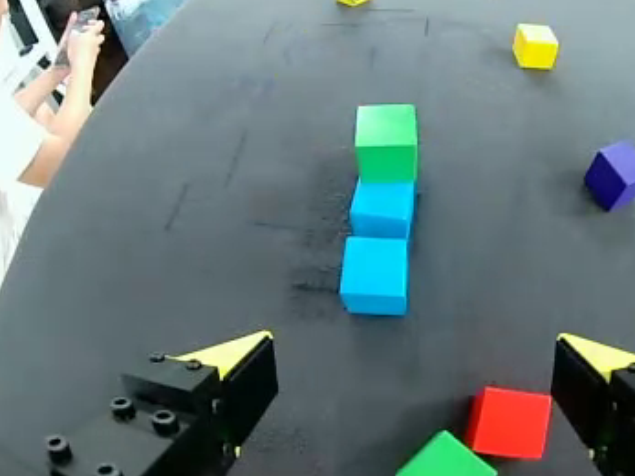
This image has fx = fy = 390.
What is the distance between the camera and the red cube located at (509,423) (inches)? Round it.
5 inches.
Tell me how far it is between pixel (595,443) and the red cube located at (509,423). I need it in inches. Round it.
Straight line: 3 inches.
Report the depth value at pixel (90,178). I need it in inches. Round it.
I'd say 12 inches.
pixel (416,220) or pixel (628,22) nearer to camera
I'd say pixel (416,220).
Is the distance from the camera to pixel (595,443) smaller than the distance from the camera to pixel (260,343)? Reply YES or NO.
YES
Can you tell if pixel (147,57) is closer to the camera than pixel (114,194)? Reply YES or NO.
NO
